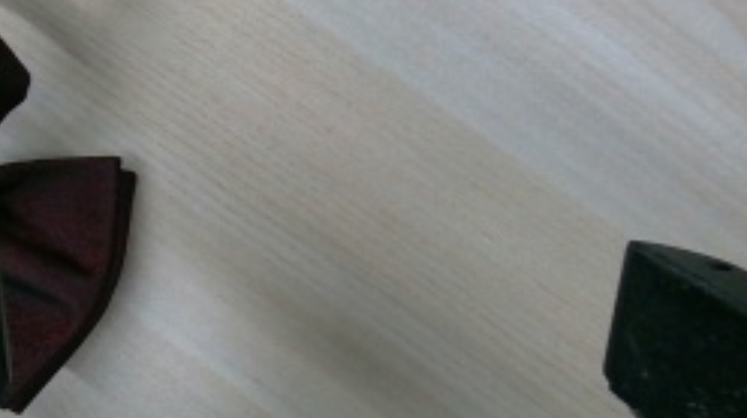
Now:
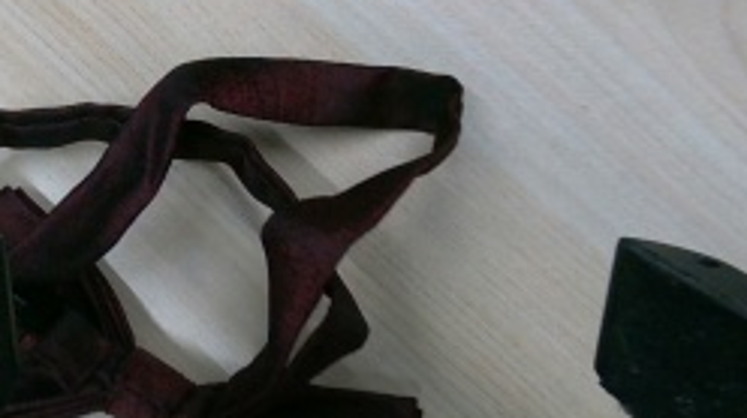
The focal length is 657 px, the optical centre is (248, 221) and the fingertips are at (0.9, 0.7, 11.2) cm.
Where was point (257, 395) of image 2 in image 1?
out of view
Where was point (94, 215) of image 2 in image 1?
out of view
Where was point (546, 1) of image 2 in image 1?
out of view
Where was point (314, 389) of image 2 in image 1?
[22, 162]
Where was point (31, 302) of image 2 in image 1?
out of view
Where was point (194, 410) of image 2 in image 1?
out of view
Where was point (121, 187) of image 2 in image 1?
out of view
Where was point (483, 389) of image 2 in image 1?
[189, 145]
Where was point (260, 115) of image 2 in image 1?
out of view
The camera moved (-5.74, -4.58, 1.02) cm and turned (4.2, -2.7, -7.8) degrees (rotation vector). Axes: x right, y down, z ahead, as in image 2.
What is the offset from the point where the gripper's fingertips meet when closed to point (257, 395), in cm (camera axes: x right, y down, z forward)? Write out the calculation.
In image 1: out of view, so can't triangulate
Estimated depth ≈ 12.7 cm
Right of the camera = (x - centre x) · depth / focal length = (257 - 248) · 12.7 / 657 = 0.2 cm
Down from the camera = (y - centre y) · depth / focal length = (395 - 221) · 12.7 / 657 = 3.4 cm
From the fingertips = (right, down, depth) - fingertips = (0.2, 3.4, 12.7) - (0.9, 0.7, 11.2) = (-0.7, 2.7, 1.5) cm
Is that point where the fingertips would close? no
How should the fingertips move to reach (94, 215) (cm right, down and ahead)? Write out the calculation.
In image 1: out of view, so can't triangulate
Estimated depth ≈ 13.4 cm
Right of the camera = (x - centre x) · depth / focal length = (94 - 248) · 13.4 / 657 = -3.1 cm
Down from the camera = (y - centre y) · depth / focal length = (215 - 221) · 13.4 / 657 = -0.1 cm
From the fingertips = (right, down, depth) - fingertips = (-3.1, -0.1, 13.4) - (0.9, 0.7, 11.2) = (-4.0, -0.8, 2.2) cm
Is that point where the fingertips would close? no
